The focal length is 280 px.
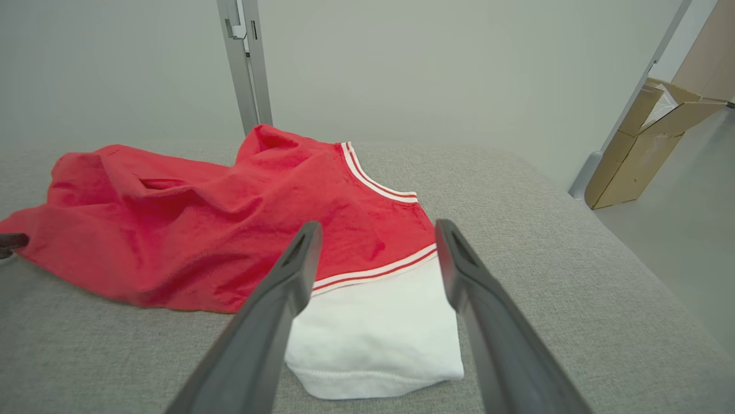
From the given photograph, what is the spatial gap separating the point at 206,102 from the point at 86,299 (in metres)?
0.599

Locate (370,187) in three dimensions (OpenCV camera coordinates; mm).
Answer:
(5, -20, 333)

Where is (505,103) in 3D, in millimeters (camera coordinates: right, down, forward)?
(367, -268, 746)

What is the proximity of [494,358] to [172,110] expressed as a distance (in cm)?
84.0

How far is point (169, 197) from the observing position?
21.0 cm

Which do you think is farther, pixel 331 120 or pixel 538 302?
pixel 331 120

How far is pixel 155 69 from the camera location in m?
0.624

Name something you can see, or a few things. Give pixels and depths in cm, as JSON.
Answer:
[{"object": "white sleeve", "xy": [373, 333], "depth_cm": 19.1}, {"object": "garment", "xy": [218, 230], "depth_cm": 20.5}]

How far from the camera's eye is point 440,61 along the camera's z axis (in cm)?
67.0

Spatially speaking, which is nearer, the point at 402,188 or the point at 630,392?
the point at 630,392

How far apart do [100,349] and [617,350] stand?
0.379 m

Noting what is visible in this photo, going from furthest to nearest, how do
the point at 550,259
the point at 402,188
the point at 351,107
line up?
the point at 351,107 > the point at 402,188 > the point at 550,259

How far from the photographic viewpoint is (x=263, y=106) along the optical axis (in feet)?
2.285

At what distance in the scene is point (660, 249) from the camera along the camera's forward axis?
89.8cm

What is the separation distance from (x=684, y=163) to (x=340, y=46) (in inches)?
73.02

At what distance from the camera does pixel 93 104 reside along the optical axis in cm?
65.4

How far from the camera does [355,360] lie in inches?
7.07

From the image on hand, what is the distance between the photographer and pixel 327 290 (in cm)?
21.2
